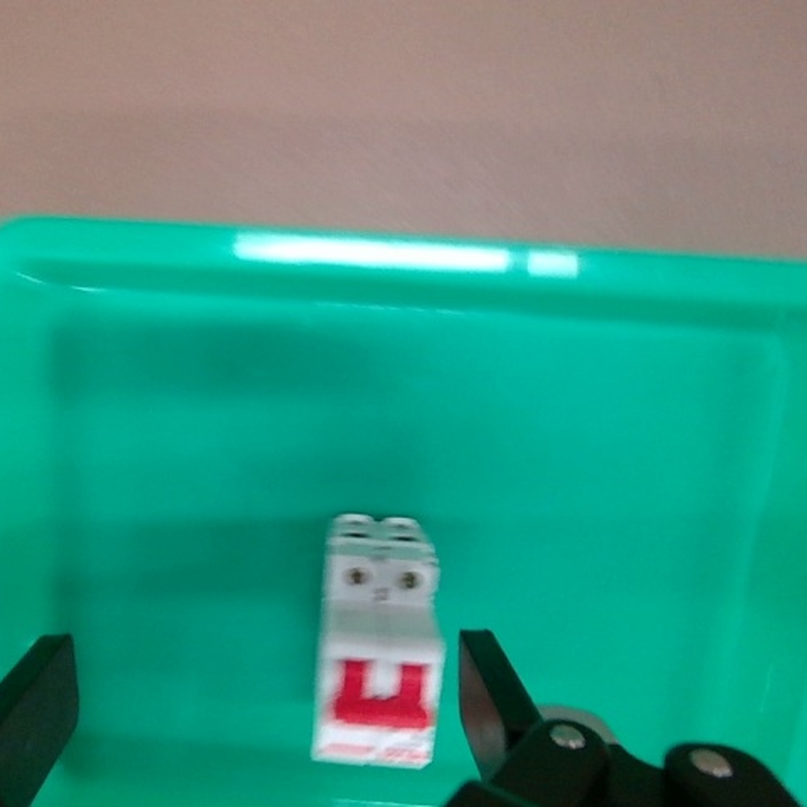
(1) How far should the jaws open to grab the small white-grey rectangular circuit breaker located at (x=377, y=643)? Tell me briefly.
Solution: About 38 mm, judging by the image.
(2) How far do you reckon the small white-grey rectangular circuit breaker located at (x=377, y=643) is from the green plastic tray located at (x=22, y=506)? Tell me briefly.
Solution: Just about 149 mm.
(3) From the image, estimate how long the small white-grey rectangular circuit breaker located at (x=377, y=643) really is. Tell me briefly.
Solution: About 87 mm.
